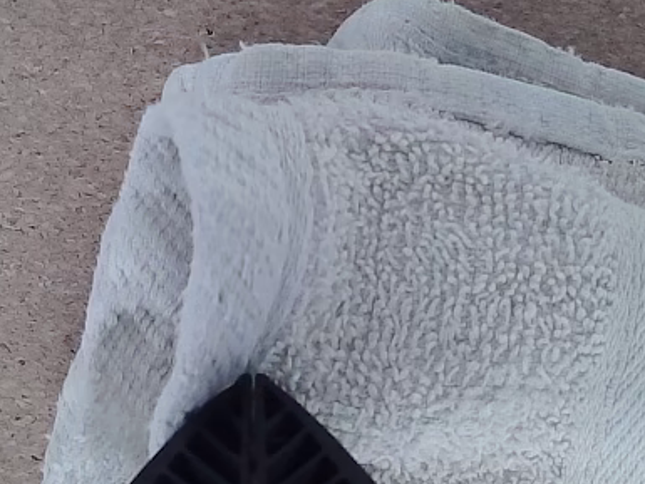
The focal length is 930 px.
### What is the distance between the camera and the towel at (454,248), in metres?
0.148m

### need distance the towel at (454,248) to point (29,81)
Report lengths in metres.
0.082m

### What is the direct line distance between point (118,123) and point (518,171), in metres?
0.071m

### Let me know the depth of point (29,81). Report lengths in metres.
0.161m

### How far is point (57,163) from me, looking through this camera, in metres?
0.160m

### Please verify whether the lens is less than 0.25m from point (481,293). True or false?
true

